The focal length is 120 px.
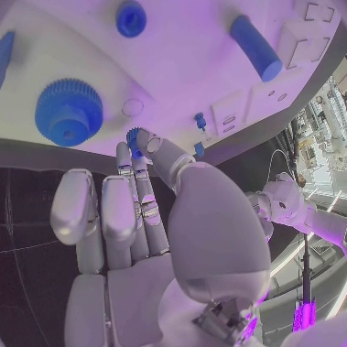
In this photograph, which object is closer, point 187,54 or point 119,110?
point 187,54

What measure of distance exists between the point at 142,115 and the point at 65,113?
3.33 inches

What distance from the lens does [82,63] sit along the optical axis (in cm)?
5.9

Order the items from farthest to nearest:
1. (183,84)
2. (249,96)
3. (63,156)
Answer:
1. (249,96)
2. (63,156)
3. (183,84)

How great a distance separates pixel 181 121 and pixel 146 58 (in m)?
0.117

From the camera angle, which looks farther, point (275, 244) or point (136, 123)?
point (275, 244)

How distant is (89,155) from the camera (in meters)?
0.159

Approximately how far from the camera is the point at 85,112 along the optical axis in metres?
0.081

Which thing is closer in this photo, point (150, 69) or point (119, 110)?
point (150, 69)

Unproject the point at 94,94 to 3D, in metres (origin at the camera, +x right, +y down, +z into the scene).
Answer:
(-0.064, -0.052, 0.080)

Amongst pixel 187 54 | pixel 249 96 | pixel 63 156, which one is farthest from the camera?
pixel 249 96

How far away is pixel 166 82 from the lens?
0.310ft

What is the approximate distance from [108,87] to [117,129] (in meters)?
0.057

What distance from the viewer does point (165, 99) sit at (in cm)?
11.4

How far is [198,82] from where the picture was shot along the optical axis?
10.7cm

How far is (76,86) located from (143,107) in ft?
0.235

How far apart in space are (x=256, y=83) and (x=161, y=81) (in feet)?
0.463

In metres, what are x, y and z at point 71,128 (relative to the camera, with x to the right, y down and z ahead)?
(-0.082, -0.030, 0.076)

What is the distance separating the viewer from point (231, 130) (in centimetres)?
25.4

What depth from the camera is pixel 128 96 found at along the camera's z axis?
0.105m

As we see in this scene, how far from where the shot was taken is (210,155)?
432mm

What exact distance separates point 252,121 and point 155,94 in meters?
0.271

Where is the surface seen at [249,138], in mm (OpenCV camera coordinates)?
(282, -106, 405)
